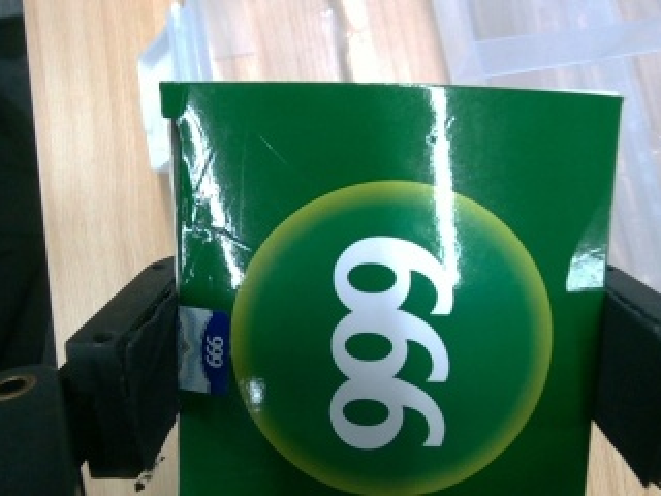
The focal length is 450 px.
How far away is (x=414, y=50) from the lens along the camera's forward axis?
1.026 feet

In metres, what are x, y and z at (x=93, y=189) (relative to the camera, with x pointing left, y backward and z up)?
(0.156, -0.296, 0.039)

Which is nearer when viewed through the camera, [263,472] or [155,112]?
[263,472]

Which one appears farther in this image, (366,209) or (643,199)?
(643,199)

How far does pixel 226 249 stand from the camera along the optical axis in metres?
0.077

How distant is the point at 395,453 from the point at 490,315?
0.030 meters

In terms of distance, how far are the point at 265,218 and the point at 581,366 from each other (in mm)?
61

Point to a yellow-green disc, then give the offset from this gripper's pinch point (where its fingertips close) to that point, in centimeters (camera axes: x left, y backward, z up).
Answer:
[393, 311], offset (-0.1, 3.6, -0.4)

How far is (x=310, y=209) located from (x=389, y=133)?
0.059 feet

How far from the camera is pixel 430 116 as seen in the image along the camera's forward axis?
0.073m

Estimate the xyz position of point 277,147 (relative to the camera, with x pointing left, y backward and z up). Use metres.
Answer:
(0.009, -0.074, 0.017)

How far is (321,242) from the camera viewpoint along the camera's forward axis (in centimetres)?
7.6

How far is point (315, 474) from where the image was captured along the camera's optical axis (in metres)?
0.081

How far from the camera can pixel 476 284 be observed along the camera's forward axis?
0.249 ft

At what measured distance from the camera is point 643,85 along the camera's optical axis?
0.313m

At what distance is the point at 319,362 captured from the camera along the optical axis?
0.257ft

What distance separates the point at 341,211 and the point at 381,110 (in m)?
0.018
